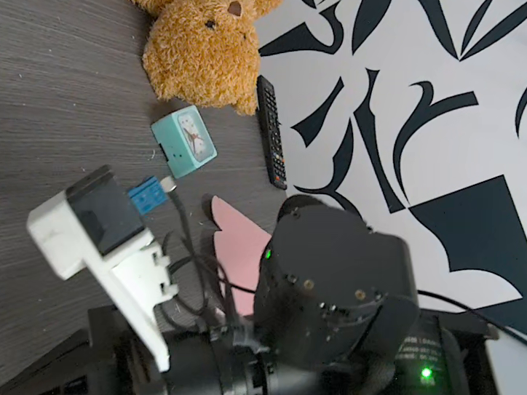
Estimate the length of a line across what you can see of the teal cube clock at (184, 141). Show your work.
True size: about 5.8 cm
Endpoints: (171, 114), (197, 168)
Size in pixels = sqrt((197 - 171)^2 + (168 - 114)^2) = 60 px
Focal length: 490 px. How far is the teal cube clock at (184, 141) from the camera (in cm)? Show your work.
Distance from the camera = focal length * true size / size in pixels = 490 * 5.8 / 60 = 47.4 cm
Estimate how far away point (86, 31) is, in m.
0.471
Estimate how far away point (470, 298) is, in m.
0.727
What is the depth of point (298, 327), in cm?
21.5
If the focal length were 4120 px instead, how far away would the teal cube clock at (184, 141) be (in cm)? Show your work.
Distance from the camera = focal length * true size / size in pixels = 4120 * 5.8 / 60 = 398.3 cm
